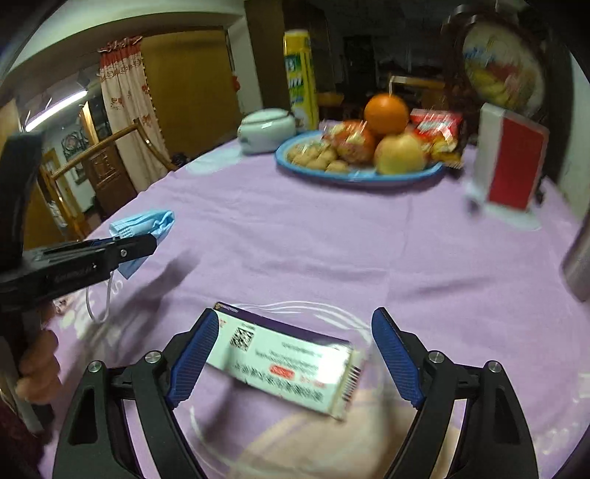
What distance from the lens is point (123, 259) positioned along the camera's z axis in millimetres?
134

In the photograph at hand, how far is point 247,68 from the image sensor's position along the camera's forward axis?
1.79 meters

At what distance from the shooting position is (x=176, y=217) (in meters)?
0.31

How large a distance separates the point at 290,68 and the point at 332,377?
22.21 inches

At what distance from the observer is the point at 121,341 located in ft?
0.51

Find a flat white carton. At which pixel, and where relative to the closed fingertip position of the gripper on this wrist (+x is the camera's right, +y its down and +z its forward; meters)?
(284,364), offset (-0.008, 0.029, -0.010)

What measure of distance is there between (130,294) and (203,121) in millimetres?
2195

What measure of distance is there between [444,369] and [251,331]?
112 millimetres

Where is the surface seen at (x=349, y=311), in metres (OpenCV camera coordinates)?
(0.040, 0.045, 0.163)

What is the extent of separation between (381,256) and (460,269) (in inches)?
3.18

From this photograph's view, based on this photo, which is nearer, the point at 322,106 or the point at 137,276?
the point at 137,276

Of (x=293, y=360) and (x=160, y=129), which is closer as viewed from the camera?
(x=293, y=360)

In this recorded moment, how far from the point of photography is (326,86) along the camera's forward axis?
2.50 meters

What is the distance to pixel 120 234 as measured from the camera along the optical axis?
144mm

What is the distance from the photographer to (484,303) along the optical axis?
141mm

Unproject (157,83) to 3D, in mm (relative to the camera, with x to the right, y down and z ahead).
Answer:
(-1151, -1388, 1218)

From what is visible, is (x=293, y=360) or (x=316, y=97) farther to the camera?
(x=316, y=97)

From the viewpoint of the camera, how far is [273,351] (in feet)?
0.41
